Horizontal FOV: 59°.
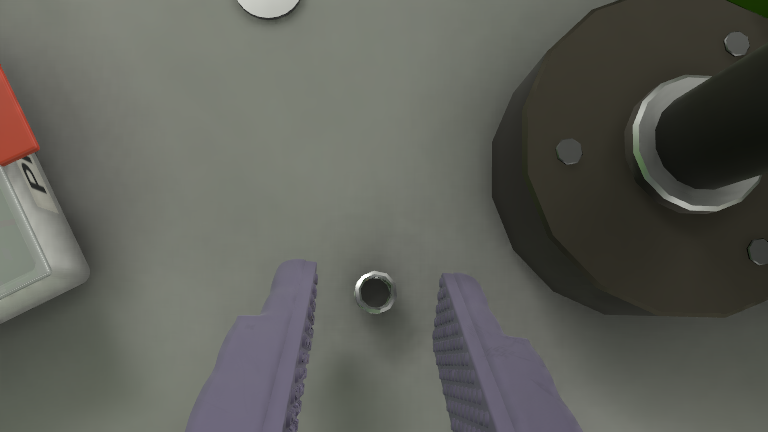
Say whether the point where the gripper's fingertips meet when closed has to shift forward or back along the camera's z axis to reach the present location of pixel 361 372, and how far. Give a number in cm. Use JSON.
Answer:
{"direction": "forward", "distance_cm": 2.0}

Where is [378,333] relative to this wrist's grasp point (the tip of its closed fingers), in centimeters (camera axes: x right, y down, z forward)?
(0.1, 1.3, 2.2)

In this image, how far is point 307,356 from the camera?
0.175 metres

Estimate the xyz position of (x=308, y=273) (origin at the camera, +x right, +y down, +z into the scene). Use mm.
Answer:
(-21, 16, 191)

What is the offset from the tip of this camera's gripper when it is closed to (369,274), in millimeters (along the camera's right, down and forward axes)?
(-2, -8, 9)

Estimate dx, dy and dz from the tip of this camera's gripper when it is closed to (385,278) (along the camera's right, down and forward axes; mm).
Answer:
(3, -7, 10)

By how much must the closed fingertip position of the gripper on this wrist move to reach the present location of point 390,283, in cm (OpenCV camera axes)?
(0.5, -0.5, 1.0)

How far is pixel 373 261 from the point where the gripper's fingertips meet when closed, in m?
0.027

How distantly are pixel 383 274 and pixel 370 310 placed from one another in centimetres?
1.2

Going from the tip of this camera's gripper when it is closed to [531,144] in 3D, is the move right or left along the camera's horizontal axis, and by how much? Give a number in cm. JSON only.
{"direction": "right", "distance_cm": 4.5}

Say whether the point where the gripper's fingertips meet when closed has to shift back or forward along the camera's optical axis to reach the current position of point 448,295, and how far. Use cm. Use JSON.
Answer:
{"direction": "back", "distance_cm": 1.9}

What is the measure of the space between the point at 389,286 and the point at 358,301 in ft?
0.046

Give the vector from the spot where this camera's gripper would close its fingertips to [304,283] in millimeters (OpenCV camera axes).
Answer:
(-19, -8, -24)

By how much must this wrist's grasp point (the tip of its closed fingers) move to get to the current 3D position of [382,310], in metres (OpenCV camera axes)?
(0.002, 0.003, 0.009)

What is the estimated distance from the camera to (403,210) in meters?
0.234

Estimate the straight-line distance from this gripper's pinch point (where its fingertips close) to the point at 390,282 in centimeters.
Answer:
1.2

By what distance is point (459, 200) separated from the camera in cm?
23.6

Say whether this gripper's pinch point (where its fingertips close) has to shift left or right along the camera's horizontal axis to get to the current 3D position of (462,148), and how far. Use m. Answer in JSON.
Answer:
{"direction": "right", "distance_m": 0.030}

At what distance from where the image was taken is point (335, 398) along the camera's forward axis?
0.737ft

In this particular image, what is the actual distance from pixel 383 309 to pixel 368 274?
1.2 cm
